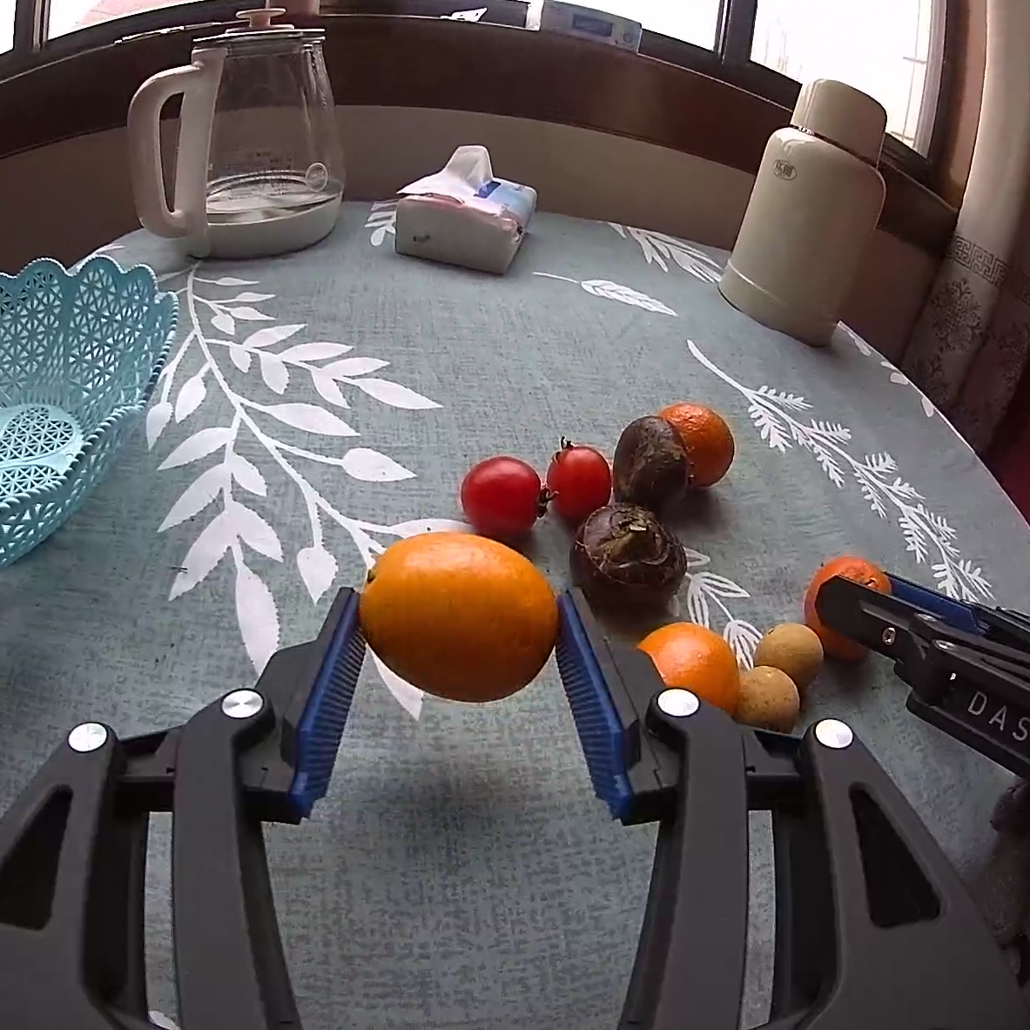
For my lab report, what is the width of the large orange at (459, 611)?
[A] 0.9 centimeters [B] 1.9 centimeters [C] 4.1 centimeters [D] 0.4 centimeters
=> C
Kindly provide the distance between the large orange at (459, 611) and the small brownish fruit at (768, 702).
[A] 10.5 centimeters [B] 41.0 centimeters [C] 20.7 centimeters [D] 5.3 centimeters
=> A
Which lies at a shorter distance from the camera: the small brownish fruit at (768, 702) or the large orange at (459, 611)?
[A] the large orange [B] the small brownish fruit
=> A
